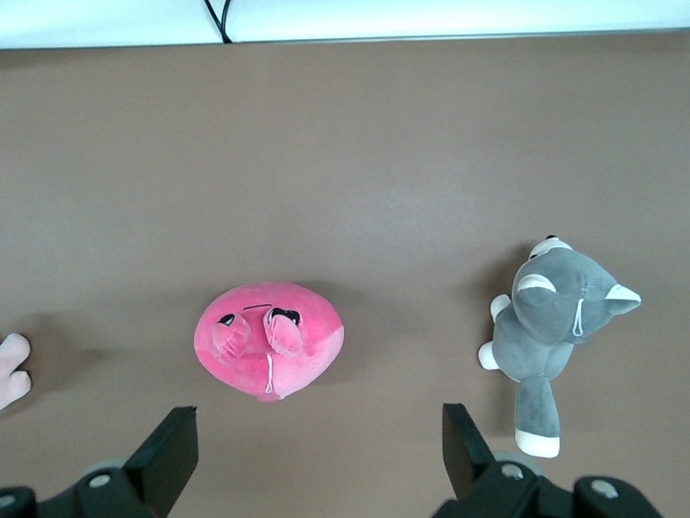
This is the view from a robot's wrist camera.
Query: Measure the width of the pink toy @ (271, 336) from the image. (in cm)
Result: 16.2 centimetres
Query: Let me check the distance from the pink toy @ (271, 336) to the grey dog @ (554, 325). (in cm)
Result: 32.5 centimetres
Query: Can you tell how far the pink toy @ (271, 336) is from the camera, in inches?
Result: 17.5 inches
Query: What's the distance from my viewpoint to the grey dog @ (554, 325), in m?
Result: 0.483 metres
